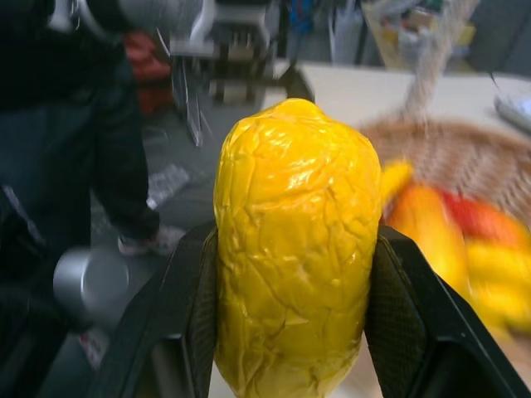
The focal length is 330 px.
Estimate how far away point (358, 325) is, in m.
0.076
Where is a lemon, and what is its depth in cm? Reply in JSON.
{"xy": [291, 249], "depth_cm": 6.8}
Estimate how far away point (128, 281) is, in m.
0.476
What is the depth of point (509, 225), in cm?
25.4
